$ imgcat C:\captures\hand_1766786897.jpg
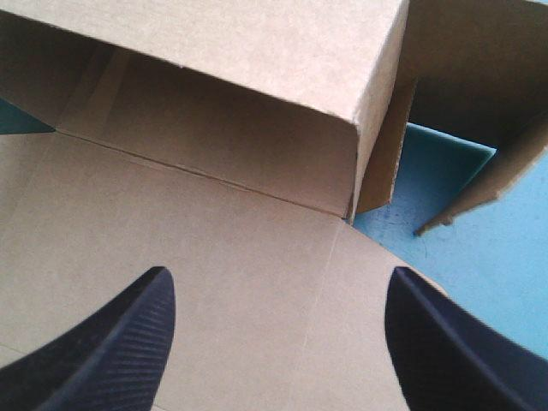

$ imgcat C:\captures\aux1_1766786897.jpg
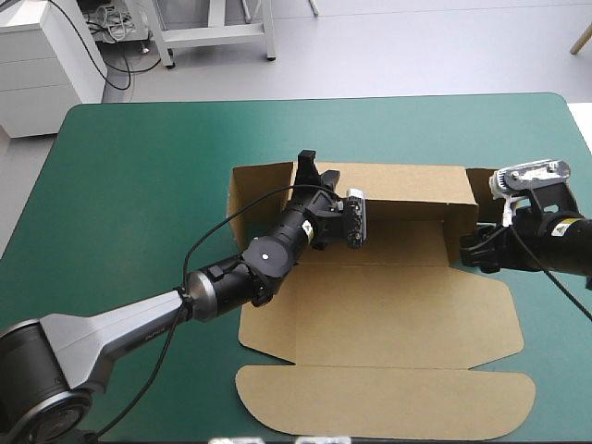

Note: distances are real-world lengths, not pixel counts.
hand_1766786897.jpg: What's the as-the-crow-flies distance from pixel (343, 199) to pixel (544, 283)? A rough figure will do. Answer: ~162 mm
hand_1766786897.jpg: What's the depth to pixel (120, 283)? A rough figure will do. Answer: It's 346 mm away.
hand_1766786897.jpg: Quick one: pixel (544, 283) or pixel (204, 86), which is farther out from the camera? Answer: Probably pixel (204, 86).
